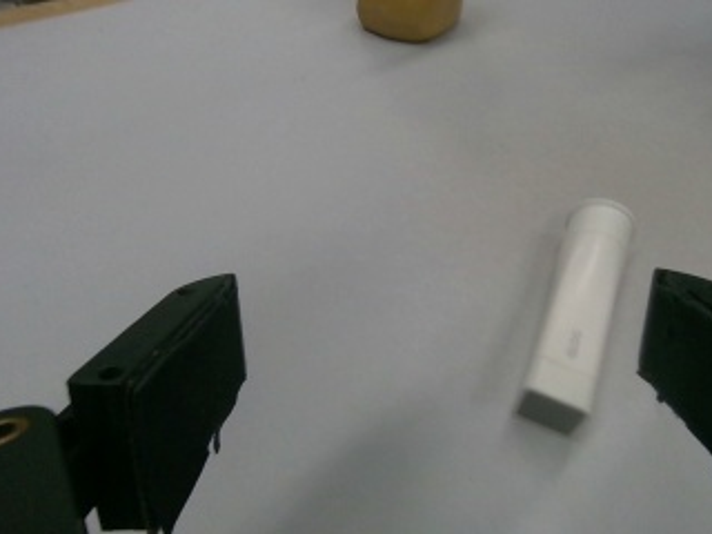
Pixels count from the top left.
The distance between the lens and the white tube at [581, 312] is 15.1 cm.
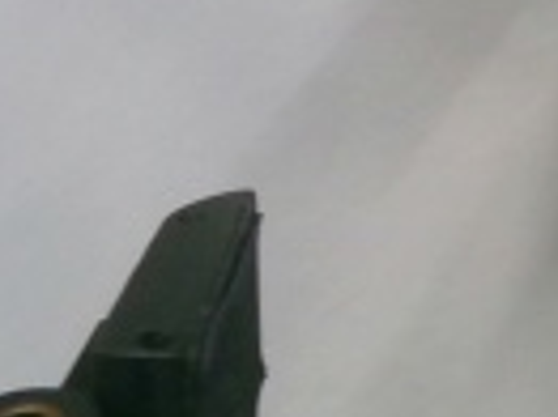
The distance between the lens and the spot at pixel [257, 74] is 21.7 cm.
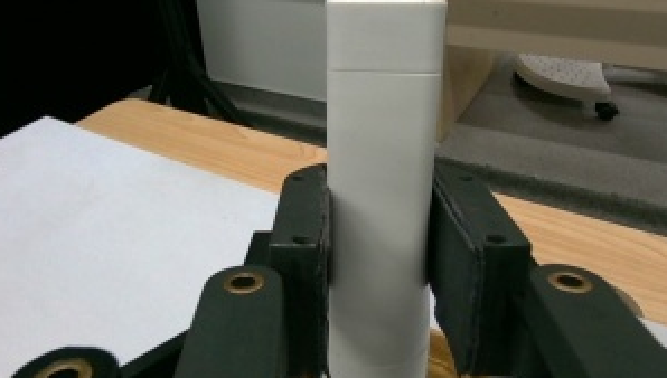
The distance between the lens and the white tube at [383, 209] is 8.7 cm.
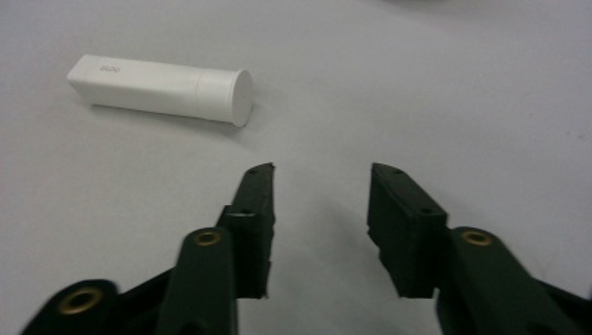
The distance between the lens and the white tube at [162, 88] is 14.2 cm.
